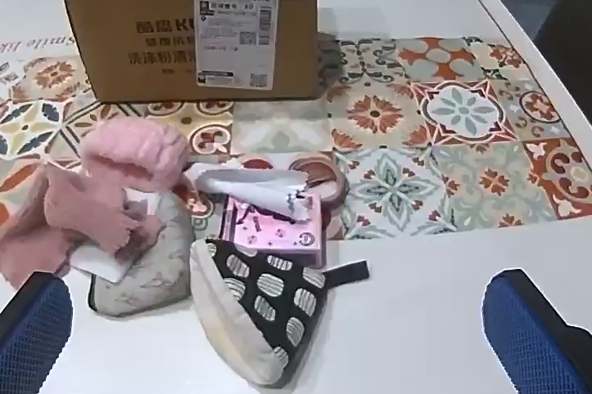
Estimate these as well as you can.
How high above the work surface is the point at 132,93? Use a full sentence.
Measured up from the work surface, the point at 132,93 is at 1.5 centimeters.
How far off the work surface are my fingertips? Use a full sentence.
The fingertips are 19.5 centimeters off the work surface.
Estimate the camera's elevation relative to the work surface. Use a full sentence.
The camera is 30.7 centimeters above the work surface.
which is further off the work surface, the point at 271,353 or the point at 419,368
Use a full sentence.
Of the point at 271,353 and the point at 419,368, the point at 271,353 is higher.
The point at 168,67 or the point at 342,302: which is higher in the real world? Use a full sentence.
The one that's higher is the point at 168,67.
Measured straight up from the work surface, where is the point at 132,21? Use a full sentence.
Relative to the work surface, the height of the point at 132,21 is 9.7 centimeters.
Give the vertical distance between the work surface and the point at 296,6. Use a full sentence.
Measured up from the work surface, the point at 296,6 is at 10.4 centimeters.
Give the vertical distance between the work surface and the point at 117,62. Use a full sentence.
The point at 117,62 is 5.3 centimeters above the work surface.
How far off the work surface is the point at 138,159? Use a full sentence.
Measured up from the work surface, the point at 138,159 is at 4.5 centimeters.
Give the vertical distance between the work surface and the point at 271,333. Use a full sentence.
The point at 271,333 is 4.1 centimeters above the work surface.
